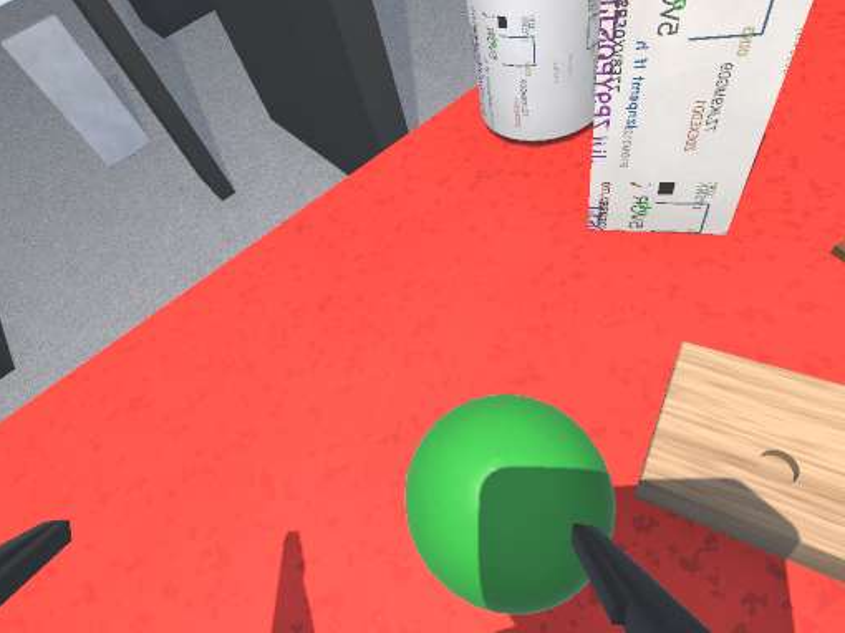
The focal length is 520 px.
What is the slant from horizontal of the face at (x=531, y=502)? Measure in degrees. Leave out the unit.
23
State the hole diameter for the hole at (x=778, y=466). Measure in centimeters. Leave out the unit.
1.0
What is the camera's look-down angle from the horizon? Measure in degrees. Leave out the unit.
53
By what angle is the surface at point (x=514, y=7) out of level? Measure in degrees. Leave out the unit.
90
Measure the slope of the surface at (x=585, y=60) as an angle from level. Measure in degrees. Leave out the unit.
90
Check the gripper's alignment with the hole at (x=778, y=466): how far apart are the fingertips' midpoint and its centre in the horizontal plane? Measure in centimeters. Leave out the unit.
10.9
